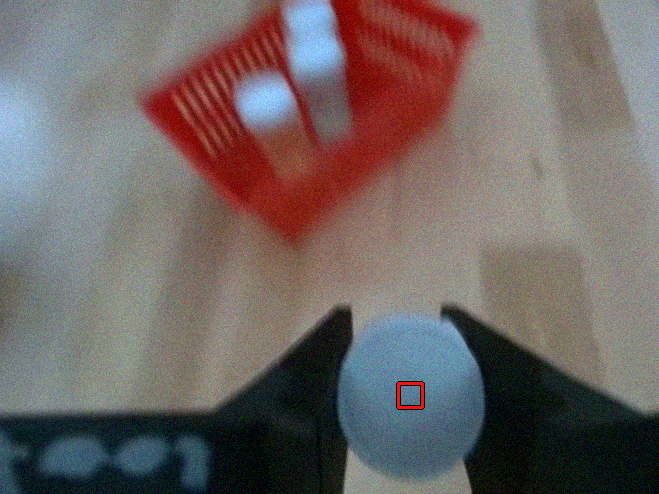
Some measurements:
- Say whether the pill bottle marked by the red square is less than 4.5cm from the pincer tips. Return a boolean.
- True
